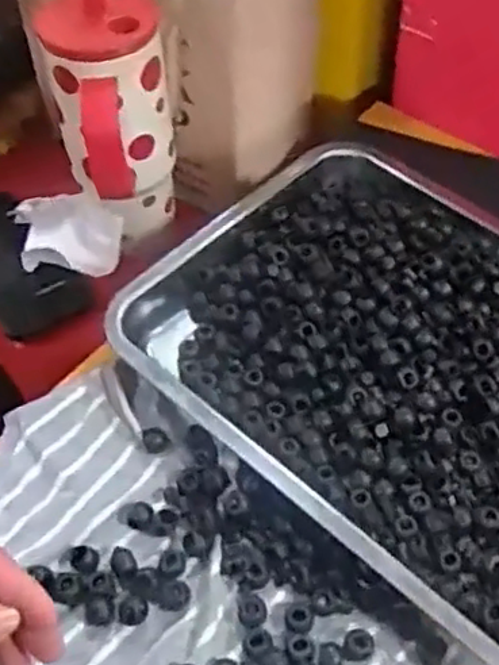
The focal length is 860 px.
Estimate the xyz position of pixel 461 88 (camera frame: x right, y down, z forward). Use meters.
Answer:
(0.178, -0.204, 0.699)

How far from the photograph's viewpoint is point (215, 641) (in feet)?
1.512

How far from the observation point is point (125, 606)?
0.471m

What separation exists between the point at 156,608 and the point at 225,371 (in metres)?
0.148

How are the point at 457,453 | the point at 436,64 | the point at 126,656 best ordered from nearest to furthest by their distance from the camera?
the point at 126,656 < the point at 457,453 < the point at 436,64

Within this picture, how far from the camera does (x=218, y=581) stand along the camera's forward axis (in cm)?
48.1

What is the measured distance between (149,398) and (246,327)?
76mm

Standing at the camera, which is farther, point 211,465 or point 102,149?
point 102,149

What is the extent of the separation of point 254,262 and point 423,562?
22.2 centimetres

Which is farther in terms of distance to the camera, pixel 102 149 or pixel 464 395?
pixel 102 149

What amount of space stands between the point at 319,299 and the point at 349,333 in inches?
1.26

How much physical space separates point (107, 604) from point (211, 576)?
57mm

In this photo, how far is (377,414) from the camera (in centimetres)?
52.2

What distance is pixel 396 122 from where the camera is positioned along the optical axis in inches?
28.20

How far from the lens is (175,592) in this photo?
47.6 cm

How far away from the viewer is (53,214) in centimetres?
73.1

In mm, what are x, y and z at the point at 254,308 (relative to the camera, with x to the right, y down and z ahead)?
(4, -16, 563)

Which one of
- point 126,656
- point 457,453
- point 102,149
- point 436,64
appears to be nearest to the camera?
point 126,656

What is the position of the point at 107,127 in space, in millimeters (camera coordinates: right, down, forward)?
(-95, -138, 573)

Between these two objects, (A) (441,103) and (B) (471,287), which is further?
(A) (441,103)

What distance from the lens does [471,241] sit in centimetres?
57.8

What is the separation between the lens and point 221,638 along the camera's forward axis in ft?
1.516

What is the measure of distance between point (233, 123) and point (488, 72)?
8.34 inches
